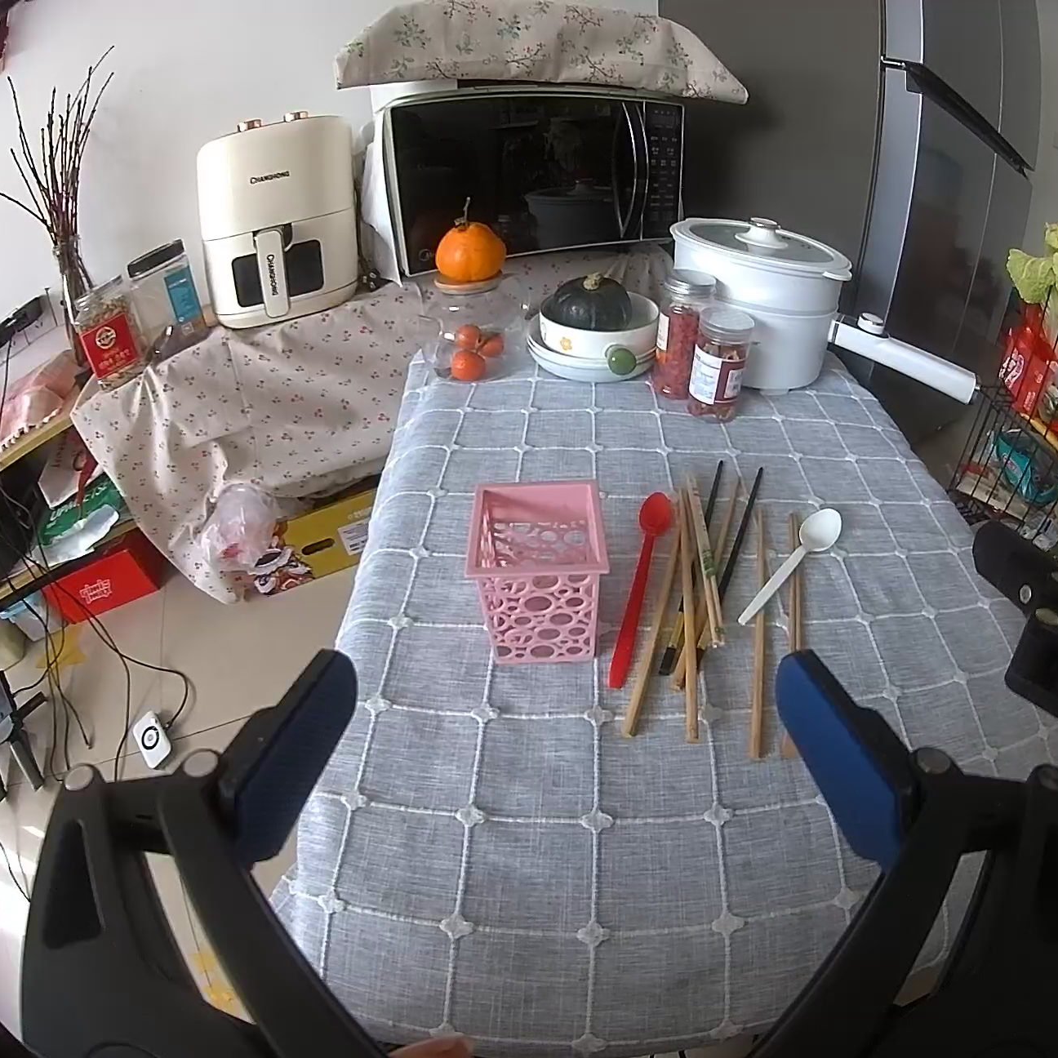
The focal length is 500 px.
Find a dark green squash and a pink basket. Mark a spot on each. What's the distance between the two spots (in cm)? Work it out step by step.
Dark green squash: pixel (597, 304), depth ≈ 55.1 cm
Pink basket: pixel (552, 602), depth ≈ 28.2 cm
Difference across the image ≈ 29.9 cm
Depth difference = 55.1 - 28.2 = 26.9 cm
Total distance = √(difference across the image² + depth difference²) = √(29.9² + 26.9²) = 40.2 cm
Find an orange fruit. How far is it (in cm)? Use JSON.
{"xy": [465, 366], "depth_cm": 58.2}
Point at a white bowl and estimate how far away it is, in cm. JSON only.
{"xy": [566, 340], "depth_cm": 55.4}
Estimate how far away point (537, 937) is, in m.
0.191
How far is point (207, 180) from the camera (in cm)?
42.0
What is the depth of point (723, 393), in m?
0.507
